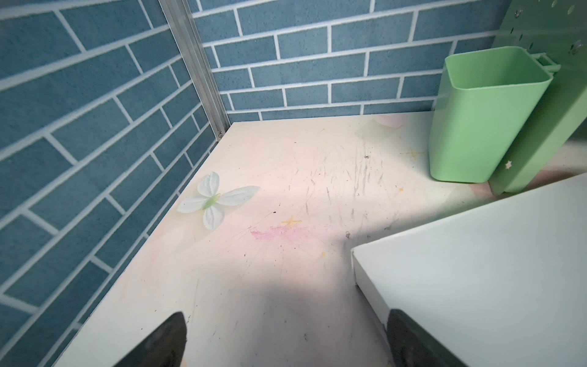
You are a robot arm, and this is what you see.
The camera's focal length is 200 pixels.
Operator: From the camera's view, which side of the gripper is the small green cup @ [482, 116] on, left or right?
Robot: Right
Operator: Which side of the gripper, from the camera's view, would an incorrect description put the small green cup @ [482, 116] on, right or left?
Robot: Left
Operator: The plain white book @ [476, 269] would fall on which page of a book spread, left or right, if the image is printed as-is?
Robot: Right
